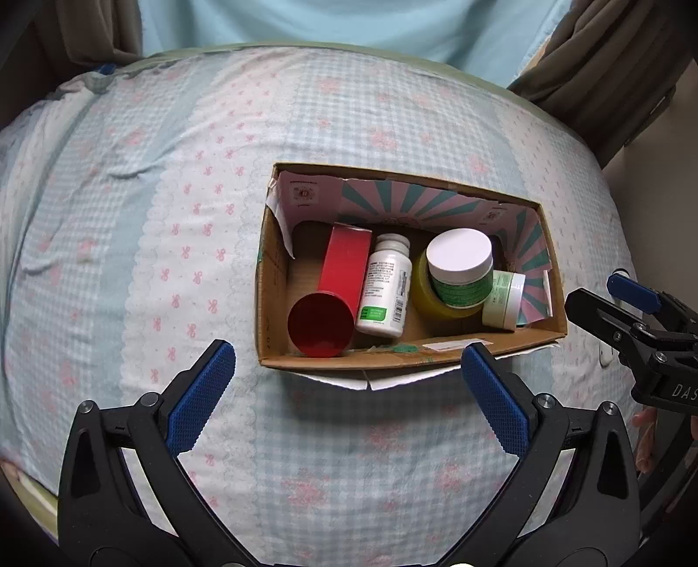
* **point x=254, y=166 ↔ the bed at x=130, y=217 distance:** 19.4 centimeters
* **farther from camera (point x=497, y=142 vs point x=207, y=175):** point x=497, y=142
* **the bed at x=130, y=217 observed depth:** 27.6 centimeters
